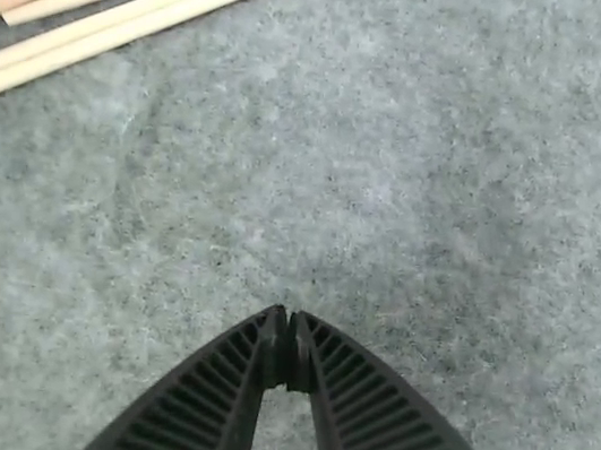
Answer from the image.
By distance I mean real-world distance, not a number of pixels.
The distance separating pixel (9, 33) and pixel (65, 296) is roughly 89 mm.
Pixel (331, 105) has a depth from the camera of 179 mm.
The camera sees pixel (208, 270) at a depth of 163 mm.
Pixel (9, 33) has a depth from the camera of 172 mm.
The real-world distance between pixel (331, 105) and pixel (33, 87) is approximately 97 mm.
